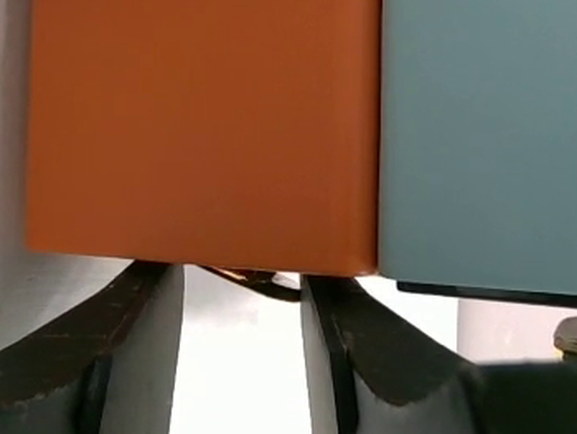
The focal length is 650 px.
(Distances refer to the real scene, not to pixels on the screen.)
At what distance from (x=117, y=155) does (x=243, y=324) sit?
0.114m

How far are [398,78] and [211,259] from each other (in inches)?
1.62

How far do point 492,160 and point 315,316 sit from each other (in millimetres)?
34

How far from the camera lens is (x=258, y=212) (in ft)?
0.332

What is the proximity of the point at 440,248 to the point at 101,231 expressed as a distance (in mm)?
61

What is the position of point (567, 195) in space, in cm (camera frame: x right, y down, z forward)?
(3.6, -0.3, 8.3)

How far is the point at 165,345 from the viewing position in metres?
0.107

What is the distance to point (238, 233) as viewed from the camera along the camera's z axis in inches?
4.06

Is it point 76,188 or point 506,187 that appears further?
point 76,188

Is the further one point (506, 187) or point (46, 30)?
point (46, 30)

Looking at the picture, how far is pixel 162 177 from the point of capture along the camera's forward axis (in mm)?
109

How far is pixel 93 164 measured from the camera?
116mm

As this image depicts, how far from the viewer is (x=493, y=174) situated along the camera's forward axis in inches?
3.43

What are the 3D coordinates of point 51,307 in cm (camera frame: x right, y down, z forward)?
(-5.1, 1.9, 13.8)

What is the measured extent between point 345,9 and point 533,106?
3.0 centimetres

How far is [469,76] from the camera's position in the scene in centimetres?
8.8

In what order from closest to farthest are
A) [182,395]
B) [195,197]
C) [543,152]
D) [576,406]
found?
[576,406] < [543,152] < [195,197] < [182,395]

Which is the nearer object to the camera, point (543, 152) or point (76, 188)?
point (543, 152)

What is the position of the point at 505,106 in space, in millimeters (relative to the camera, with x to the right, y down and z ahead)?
(29, -15, 86)

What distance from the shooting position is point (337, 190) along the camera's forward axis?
96mm

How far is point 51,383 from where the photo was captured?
0.069 metres

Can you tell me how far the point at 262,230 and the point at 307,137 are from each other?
0.053 ft

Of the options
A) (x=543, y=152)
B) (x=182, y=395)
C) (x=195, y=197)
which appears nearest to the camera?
(x=543, y=152)
